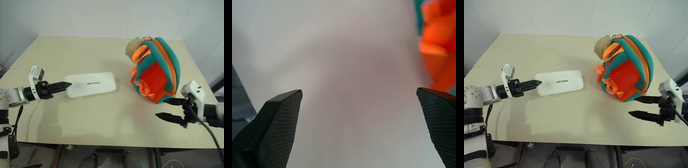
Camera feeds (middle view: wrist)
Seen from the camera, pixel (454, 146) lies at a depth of 7 centimetres.
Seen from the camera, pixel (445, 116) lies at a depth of 7 centimetres.
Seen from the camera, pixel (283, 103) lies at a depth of 7 centimetres.
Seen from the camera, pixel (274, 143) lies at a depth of 7 centimetres.
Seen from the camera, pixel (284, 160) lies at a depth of 7 centimetres.
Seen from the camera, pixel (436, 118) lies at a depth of 8 centimetres.
